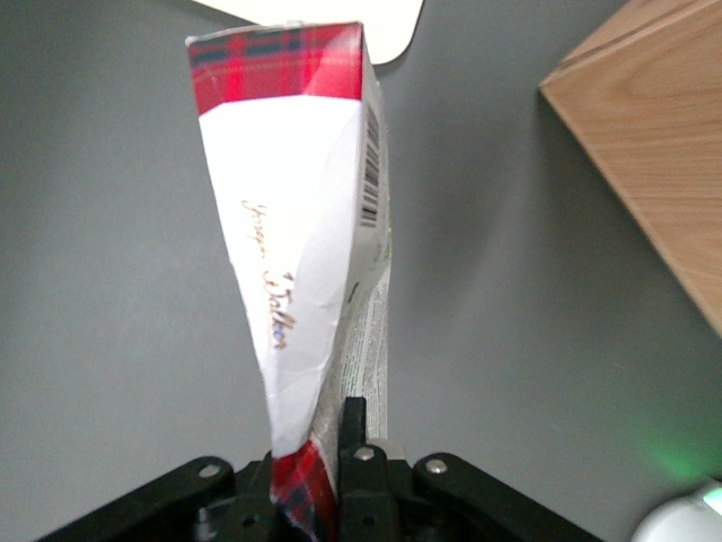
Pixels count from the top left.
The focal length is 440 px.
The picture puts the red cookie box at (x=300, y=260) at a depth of 9.1 cm.
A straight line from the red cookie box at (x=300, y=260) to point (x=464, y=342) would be 39.7 cm long.
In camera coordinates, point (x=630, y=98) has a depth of 31.9 cm.
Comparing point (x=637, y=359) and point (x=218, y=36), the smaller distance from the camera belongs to point (x=218, y=36).
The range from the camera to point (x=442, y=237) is 43.5 cm.
